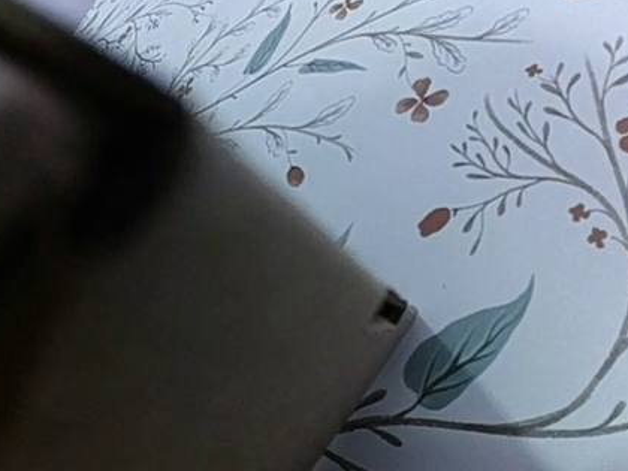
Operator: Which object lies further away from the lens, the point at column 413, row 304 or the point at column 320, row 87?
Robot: point at column 320, row 87
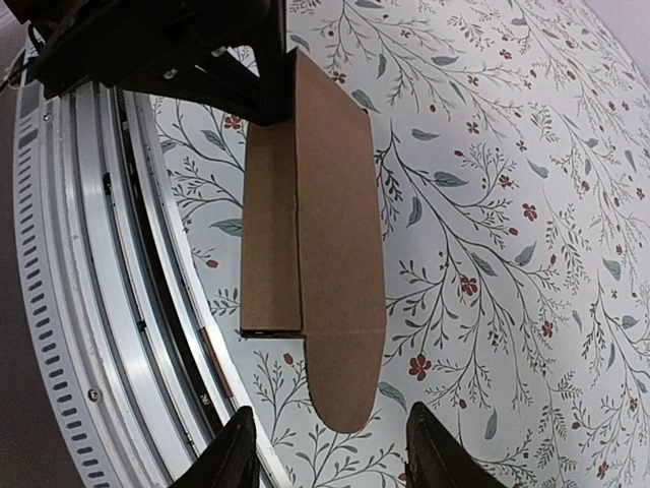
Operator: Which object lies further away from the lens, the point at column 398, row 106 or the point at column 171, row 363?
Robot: point at column 398, row 106
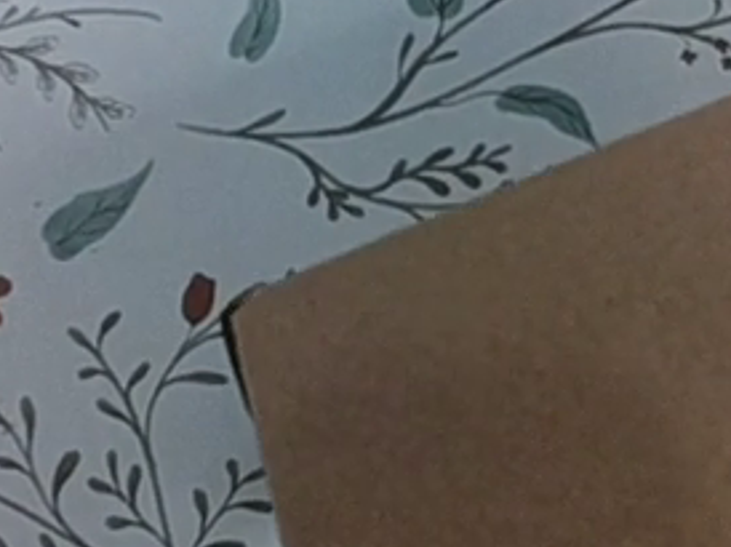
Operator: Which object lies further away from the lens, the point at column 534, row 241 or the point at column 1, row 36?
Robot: point at column 1, row 36
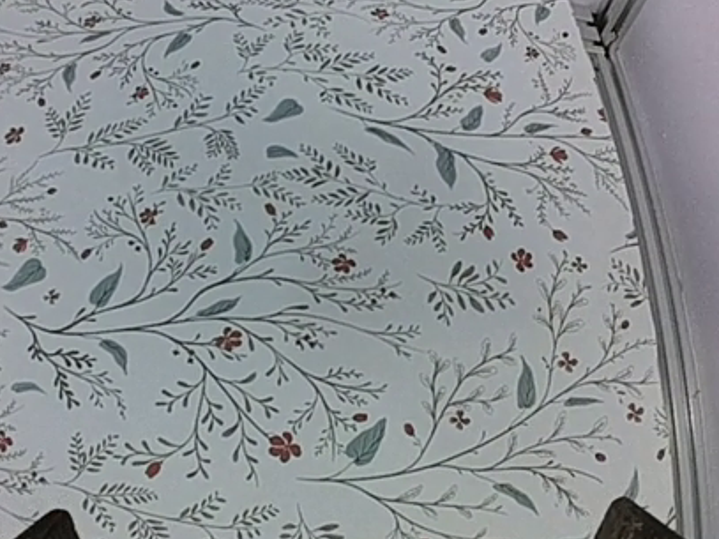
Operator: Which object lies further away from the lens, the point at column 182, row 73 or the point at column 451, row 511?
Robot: point at column 182, row 73
